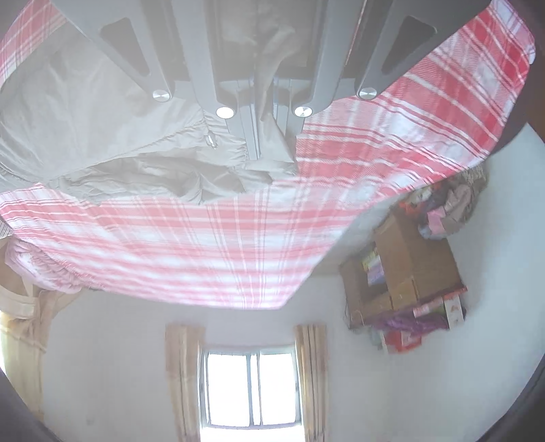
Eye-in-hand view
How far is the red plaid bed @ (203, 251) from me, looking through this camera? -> roughly 52.6 centimeters
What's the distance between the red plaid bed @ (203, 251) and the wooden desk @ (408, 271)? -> roughly 129.0 centimeters
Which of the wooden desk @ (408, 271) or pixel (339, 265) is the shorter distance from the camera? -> the wooden desk @ (408, 271)
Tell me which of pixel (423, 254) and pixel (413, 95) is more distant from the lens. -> pixel (423, 254)
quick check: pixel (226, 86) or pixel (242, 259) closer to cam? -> pixel (226, 86)
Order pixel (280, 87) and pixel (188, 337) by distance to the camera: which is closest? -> pixel (280, 87)
